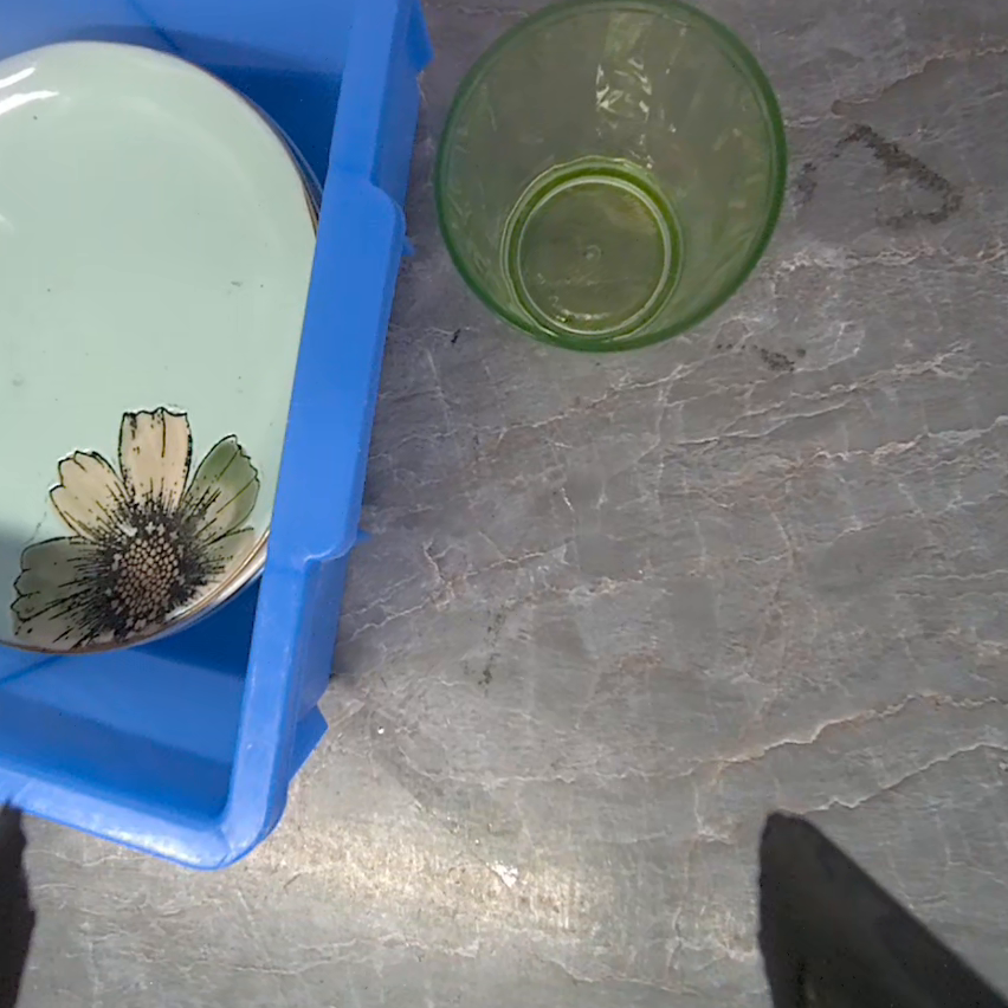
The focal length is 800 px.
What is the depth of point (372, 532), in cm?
29.5
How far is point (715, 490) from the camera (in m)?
0.27
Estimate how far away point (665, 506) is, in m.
0.27
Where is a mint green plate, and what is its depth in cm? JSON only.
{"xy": [66, 305], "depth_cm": 29.1}
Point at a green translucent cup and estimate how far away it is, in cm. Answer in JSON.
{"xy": [595, 196], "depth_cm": 28.3}
